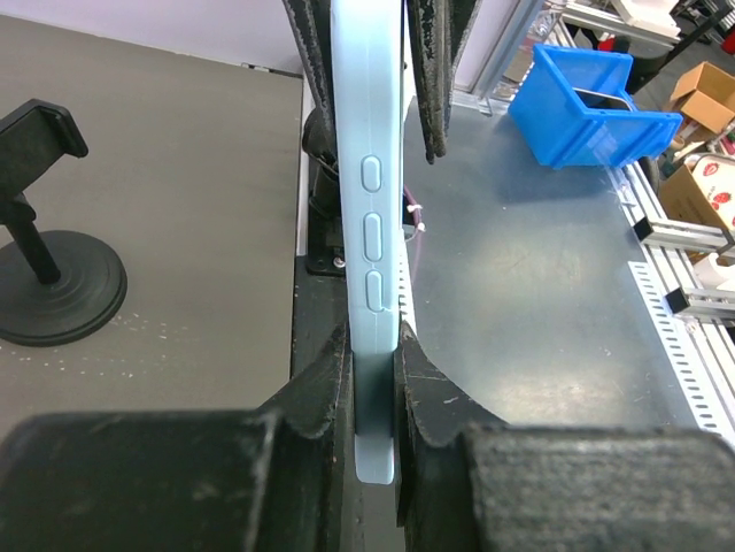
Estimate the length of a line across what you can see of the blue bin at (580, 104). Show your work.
Actual size: about 25.6 cm
Edge pixels: (511, 102), (682, 121)
Apparent size = sqrt((682 - 511)^2 + (121 - 102)^2) = 172 px
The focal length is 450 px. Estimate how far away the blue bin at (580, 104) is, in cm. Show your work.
Distance from the camera = focal length * actual size / apparent size = 450 * 25.6 / 172 = 67.0 cm
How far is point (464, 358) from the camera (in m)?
0.477
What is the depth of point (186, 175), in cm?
50.8
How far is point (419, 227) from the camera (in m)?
0.556
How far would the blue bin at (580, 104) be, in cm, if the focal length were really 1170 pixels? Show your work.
Distance from the camera = focal length * actual size / apparent size = 1170 * 25.6 / 172 = 174.1 cm
